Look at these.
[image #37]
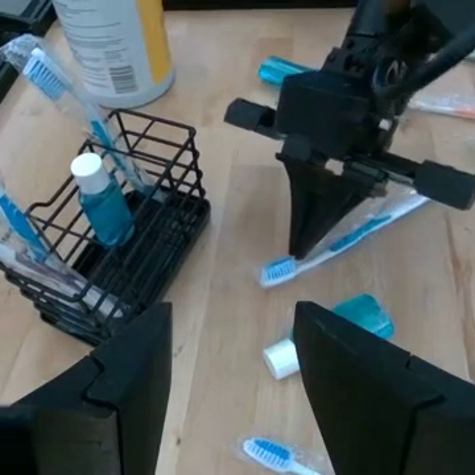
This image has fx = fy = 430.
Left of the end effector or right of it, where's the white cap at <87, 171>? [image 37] Left, as far as I can tell.
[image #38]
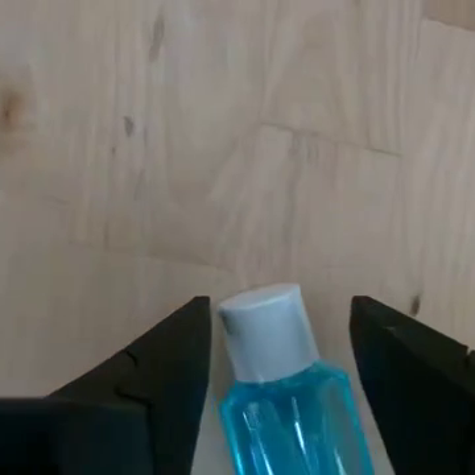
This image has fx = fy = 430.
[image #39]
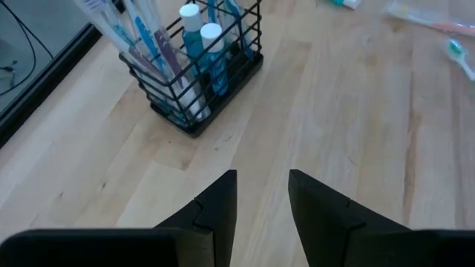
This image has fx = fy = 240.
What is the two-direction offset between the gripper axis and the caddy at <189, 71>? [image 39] 6.1 cm to the left and 3.5 cm up.
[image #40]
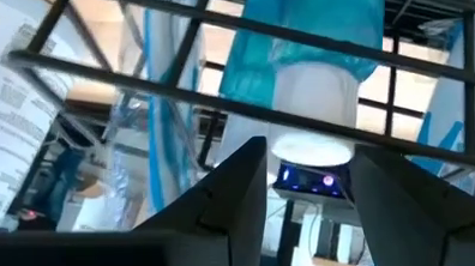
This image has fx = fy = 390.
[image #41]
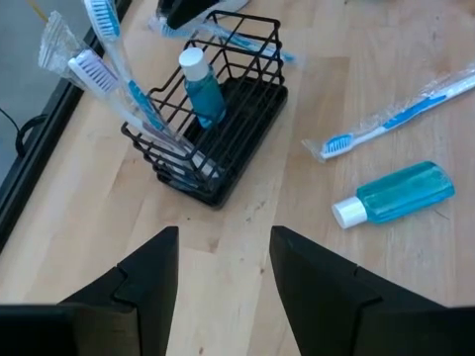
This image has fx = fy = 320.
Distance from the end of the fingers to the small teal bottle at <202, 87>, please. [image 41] That's about 22.2 cm.
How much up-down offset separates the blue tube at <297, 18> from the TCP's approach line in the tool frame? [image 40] Shift 3.4 cm up to line up.
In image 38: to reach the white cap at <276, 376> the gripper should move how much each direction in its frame 0.1 cm to the left, 1.3 cm down and 1.0 cm back in the hand's frame.
